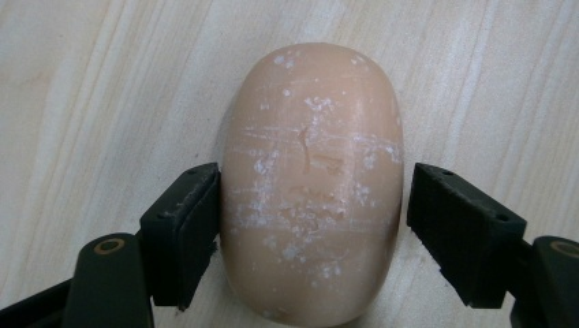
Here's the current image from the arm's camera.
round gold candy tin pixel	not in frame
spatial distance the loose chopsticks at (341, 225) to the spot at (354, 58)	not in view
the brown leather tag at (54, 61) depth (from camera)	not in view
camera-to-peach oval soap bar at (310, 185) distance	7.4 centimeters
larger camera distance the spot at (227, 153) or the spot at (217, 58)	the spot at (217, 58)
